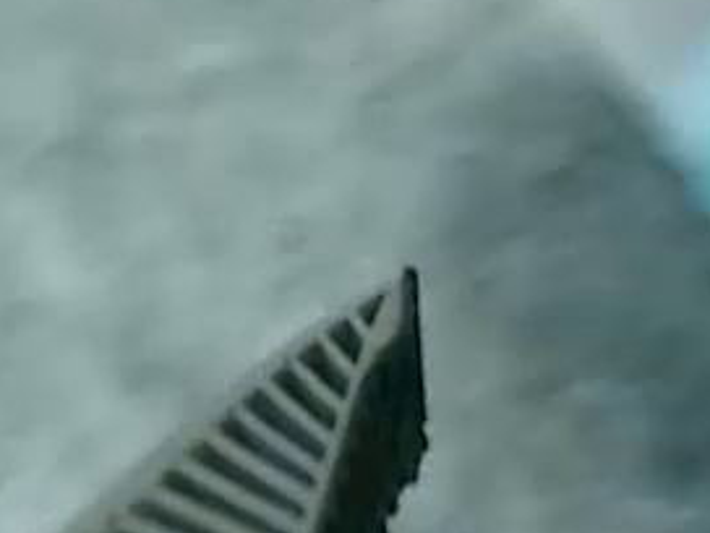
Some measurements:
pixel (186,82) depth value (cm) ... 17.9
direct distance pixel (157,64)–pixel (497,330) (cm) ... 6.8
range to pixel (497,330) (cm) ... 15.4
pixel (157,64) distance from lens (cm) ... 18.2
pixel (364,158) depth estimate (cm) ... 16.3
